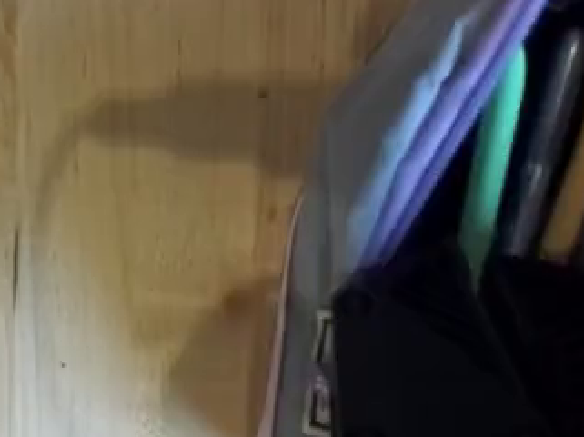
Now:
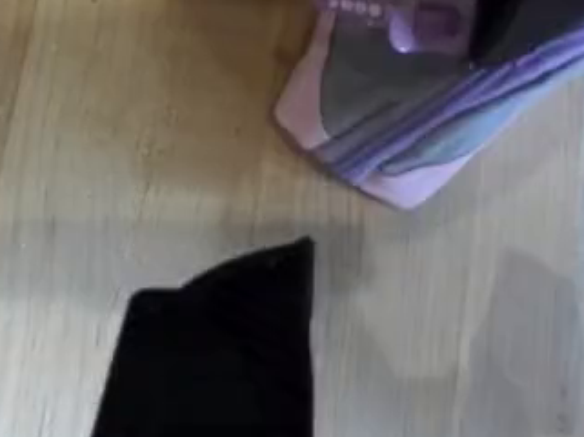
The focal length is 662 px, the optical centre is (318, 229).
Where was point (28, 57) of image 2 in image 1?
[13, 434]
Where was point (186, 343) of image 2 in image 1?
on the gripper
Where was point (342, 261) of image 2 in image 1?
out of view
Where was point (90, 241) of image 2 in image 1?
out of view
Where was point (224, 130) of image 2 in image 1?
out of view
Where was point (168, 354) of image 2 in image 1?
on the gripper
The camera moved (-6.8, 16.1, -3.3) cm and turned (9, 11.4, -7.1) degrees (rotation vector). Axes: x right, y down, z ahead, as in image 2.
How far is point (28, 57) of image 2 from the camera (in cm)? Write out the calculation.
Same point in image 1: (13, 434)
Lens distortion: small
With the camera's turn undone = (13, 434) rotated by (-9, -11.4, 7.1) degrees = (-230, 534)
Shift in y = 534 - 57 = 477 px
Pixels from centre = 534 - 229 = 305 px
Depth = (focal length × move down - pixels from centre × move ahead) / shift = (662 × 16.1 - 305 × (-3.3)) / 477 = (10658.2 - (-1006.5)) / 477 = 11664.7 / 477 = 24.5 cm
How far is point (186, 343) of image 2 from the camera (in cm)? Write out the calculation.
Same point in image 1: it moves with the camera, so can't triangulate
Depth ≈ 14.4 cm
